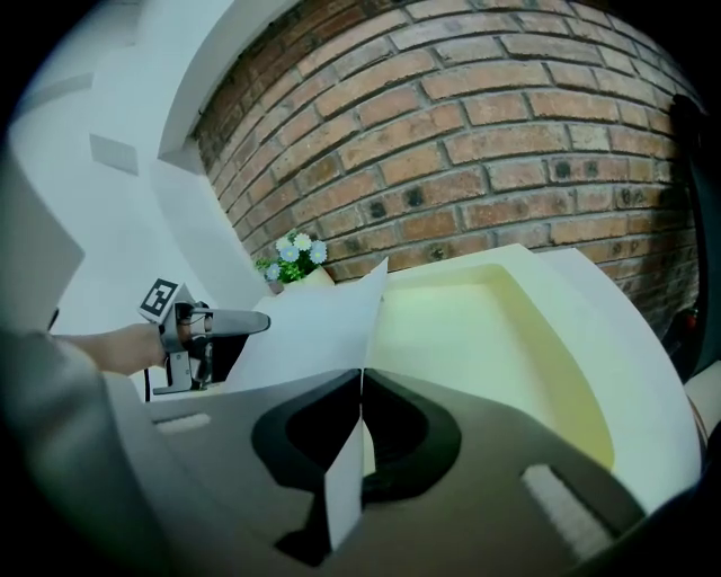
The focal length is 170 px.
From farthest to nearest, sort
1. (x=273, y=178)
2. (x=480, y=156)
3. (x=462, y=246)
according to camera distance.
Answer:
1. (x=273, y=178)
2. (x=462, y=246)
3. (x=480, y=156)

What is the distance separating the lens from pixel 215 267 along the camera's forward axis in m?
0.462

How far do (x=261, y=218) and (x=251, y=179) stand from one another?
113mm

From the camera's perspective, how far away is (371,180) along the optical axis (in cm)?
29.6

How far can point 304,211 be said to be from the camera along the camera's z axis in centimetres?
38.1

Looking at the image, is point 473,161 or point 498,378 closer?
point 498,378

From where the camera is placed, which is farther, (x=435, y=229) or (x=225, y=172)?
(x=225, y=172)

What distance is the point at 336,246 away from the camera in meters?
0.408

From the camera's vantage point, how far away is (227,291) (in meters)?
0.488

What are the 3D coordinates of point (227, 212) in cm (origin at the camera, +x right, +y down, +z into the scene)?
(-47.8, -25.8, 47.8)

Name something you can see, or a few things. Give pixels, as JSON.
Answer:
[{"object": "sheet", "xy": [311, 328]}]

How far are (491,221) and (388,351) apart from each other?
0.956 ft

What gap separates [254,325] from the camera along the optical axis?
0.198m

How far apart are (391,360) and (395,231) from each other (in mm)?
247

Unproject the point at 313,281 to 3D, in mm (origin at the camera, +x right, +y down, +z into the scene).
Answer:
(-115, -10, 390)

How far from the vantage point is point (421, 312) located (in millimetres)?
254

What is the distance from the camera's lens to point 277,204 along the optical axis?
39.5 centimetres

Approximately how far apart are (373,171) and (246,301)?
57.7cm
